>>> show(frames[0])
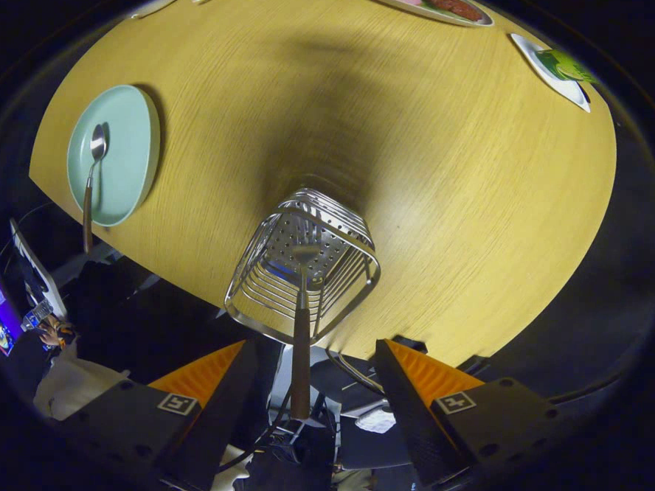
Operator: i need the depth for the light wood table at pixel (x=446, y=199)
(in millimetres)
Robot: 205
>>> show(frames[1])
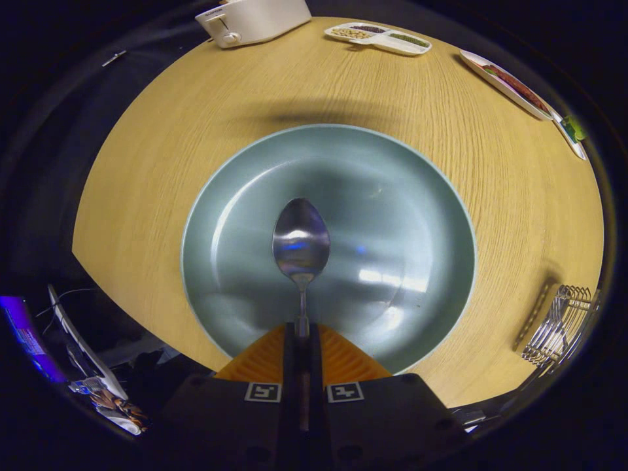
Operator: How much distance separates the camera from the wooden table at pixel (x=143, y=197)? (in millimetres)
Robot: 183
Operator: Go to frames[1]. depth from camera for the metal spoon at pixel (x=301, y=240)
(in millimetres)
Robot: 138
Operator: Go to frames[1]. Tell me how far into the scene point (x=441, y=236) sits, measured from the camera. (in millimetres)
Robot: 132
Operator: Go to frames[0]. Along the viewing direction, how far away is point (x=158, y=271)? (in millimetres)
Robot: 263
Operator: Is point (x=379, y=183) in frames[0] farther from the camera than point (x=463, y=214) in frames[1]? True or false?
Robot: True
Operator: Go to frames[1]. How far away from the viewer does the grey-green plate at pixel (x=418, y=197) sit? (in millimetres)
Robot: 138
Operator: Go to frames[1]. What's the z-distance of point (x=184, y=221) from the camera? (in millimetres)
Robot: 172
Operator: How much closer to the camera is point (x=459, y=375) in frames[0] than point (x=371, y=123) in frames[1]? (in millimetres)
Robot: 72
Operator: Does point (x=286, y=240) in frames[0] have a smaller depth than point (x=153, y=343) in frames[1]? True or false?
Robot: True
